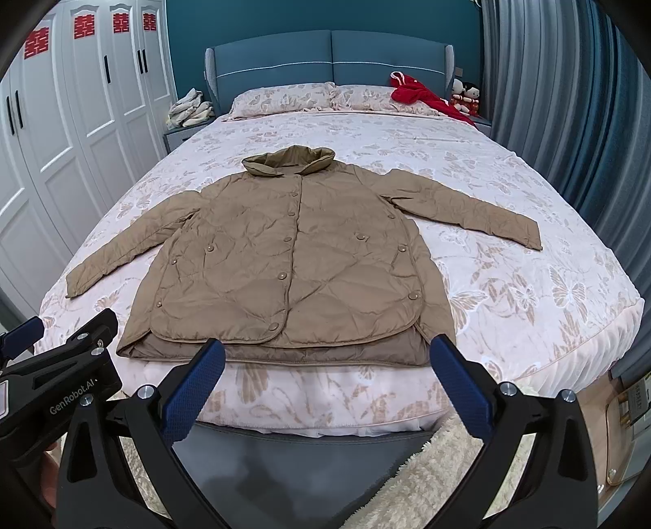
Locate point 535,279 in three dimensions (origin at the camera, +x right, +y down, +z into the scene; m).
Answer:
(0.407, 0.031, 0.356)

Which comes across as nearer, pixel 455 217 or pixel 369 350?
pixel 369 350

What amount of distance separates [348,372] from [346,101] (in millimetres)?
1514

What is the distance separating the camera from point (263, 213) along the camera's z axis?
47.8 cm

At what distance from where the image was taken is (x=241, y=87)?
1.444 meters

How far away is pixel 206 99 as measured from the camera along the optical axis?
1.598 m

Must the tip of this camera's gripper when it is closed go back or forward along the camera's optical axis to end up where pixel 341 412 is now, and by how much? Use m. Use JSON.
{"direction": "forward", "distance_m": 0.127}

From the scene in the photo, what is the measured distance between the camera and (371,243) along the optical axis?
406 millimetres

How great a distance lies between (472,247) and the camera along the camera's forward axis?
1.411ft

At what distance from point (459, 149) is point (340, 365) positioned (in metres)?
1.003

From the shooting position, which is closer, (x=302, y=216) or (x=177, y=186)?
(x=302, y=216)

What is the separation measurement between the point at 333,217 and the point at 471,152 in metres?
0.814

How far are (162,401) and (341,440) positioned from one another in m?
0.266

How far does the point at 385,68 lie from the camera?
136.9 cm

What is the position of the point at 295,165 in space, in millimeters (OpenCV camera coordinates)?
(-85, -282, 679)

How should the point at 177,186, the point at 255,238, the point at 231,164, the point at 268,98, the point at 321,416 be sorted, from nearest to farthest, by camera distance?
the point at 321,416 < the point at 255,238 < the point at 177,186 < the point at 231,164 < the point at 268,98

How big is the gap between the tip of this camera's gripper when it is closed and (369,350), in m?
0.168

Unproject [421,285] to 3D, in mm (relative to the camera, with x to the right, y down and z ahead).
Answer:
(139, 31, 343)

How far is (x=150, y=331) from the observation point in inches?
11.81

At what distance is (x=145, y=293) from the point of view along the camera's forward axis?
35.3 cm

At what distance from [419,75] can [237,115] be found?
1.356 m

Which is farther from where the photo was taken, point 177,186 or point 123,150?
point 123,150

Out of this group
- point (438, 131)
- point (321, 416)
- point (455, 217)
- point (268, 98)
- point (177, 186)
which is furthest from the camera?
point (268, 98)

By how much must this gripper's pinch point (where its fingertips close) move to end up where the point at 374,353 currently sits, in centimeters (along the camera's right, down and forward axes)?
(5.7, 6.8, 14.6)

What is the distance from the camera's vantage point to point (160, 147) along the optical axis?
157.4 cm

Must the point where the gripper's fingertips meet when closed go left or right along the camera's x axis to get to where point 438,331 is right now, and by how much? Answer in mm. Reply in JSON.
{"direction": "right", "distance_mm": 144}

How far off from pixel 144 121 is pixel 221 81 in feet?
2.197
